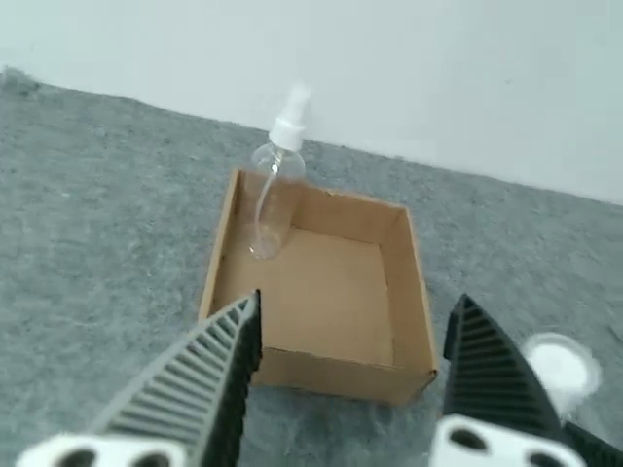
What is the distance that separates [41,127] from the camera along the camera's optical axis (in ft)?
1.485

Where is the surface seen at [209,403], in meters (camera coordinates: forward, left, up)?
(0.087, 0.020, -0.032)

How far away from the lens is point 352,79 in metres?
0.527

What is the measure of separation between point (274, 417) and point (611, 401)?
0.347 m

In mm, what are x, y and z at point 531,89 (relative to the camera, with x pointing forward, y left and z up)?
(534, -268, 179)

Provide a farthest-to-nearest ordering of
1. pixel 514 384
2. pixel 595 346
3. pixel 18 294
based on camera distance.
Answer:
1. pixel 595 346
2. pixel 18 294
3. pixel 514 384

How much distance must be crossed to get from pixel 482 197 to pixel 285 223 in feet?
1.036

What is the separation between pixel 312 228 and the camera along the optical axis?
45.6 centimetres

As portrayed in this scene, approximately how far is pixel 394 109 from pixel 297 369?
374 mm

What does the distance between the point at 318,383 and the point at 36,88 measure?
0.455 m

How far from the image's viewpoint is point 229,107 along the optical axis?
55.7 cm

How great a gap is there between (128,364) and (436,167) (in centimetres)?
46.1

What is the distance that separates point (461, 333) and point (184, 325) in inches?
11.21

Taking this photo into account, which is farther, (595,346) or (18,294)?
(595,346)

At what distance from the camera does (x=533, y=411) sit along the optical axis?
78 millimetres

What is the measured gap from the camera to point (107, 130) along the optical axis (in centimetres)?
47.2

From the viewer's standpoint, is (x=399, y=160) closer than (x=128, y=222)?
No

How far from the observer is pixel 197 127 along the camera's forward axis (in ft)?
1.686

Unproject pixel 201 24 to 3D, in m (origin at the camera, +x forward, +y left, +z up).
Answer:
(0.477, 0.117, 0.231)

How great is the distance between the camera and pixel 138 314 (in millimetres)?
351

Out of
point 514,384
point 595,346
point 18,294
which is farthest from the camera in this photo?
point 595,346

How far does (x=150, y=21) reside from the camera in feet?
1.549

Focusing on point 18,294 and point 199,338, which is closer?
point 199,338
